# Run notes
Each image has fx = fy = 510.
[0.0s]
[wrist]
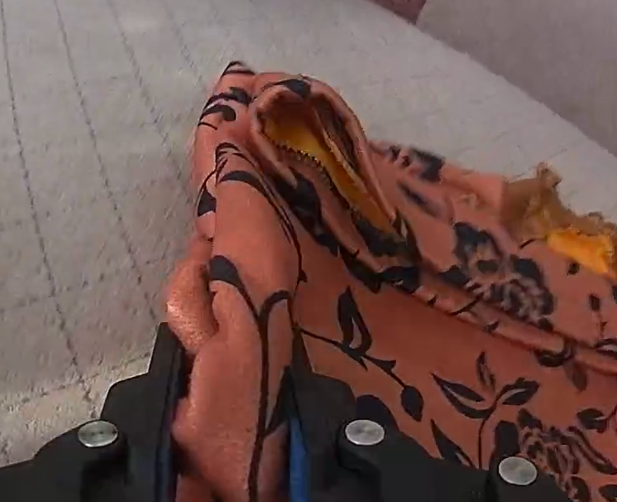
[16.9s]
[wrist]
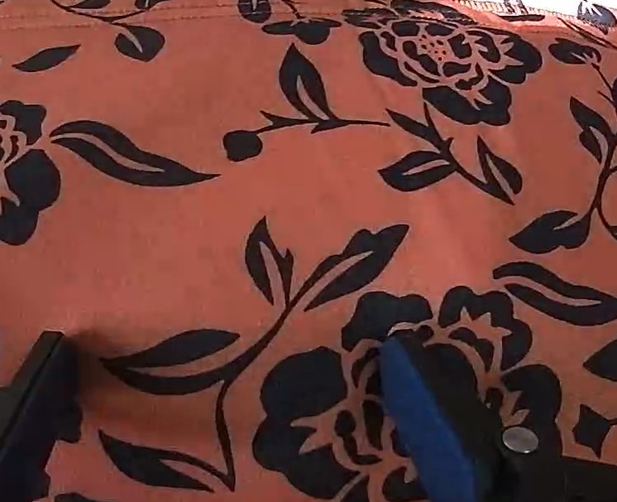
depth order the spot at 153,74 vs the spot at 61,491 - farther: the spot at 153,74
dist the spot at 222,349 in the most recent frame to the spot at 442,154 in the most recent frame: 8.8 centimetres
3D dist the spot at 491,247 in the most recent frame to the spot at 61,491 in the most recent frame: 12.5 centimetres
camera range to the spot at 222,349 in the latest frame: 11.4 centimetres
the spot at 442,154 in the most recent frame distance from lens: 15.1 centimetres
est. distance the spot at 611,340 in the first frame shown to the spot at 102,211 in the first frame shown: 25.3 centimetres
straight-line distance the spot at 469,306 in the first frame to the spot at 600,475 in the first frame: 11.3 centimetres
